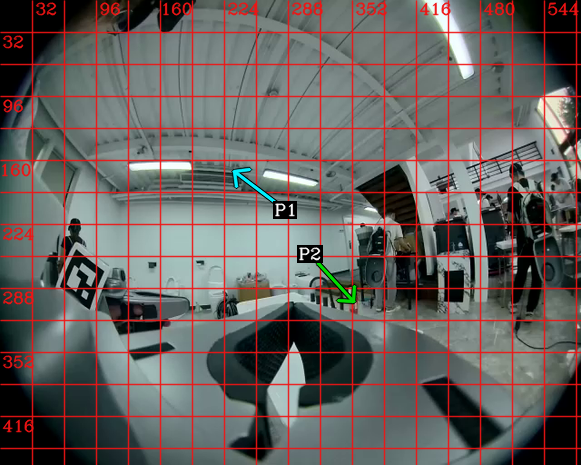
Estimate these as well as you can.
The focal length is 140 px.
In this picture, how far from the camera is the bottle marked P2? 1.01 metres
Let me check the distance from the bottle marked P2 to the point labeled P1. 3.26 metres
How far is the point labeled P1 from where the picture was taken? 2.90 metres
